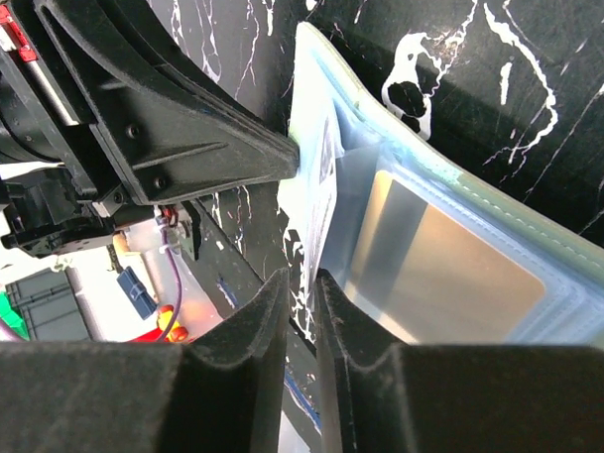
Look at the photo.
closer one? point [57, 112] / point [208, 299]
point [57, 112]
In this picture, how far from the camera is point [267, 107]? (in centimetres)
21.3
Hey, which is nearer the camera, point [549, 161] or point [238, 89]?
point [549, 161]
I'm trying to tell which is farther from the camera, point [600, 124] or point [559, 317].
point [559, 317]
